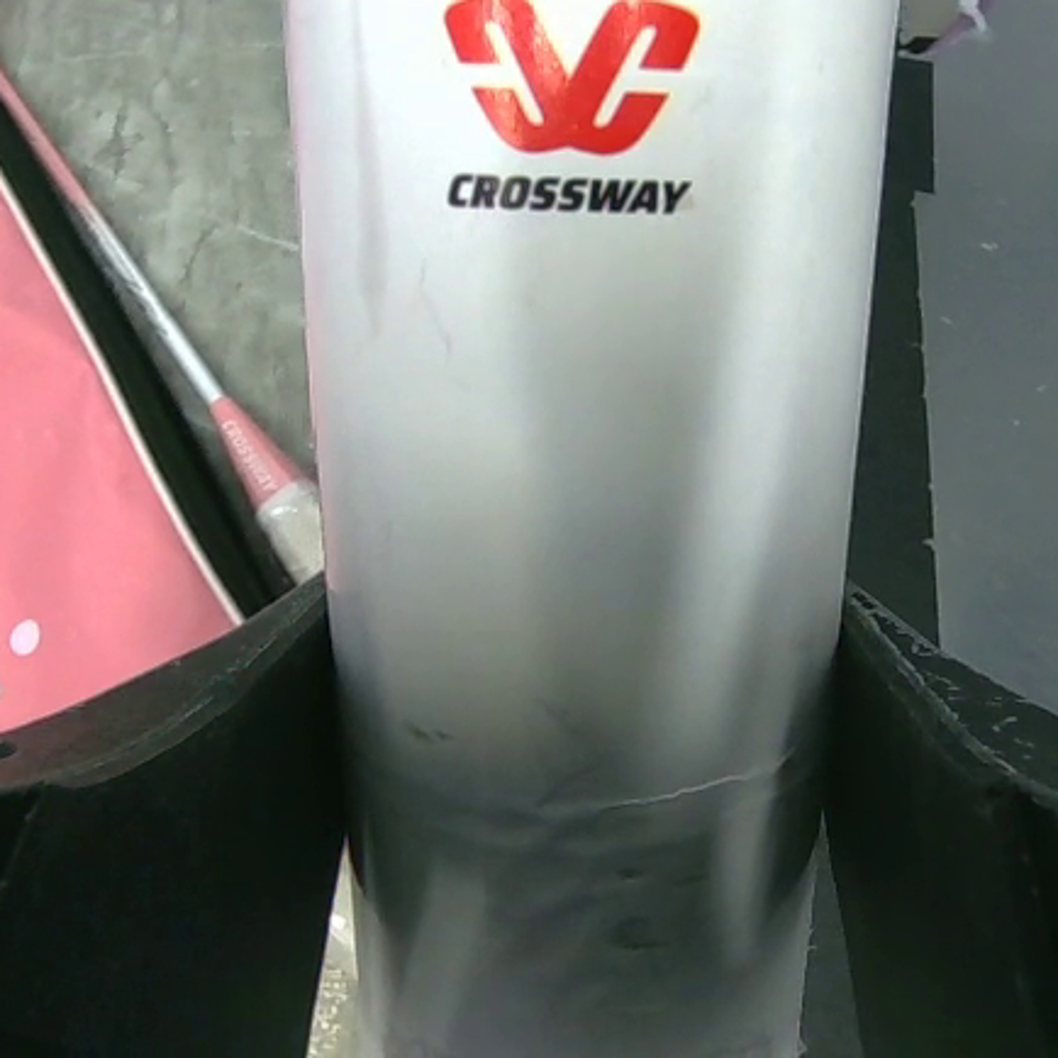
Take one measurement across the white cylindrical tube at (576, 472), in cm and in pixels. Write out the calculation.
Actual span ≈ 5.5 cm
Opposite edges: (323, 472), (852, 472)
Span in the image = 852 - 323 = 529 px
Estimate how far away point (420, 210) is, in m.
0.08
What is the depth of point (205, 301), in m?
0.35
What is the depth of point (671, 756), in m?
0.10
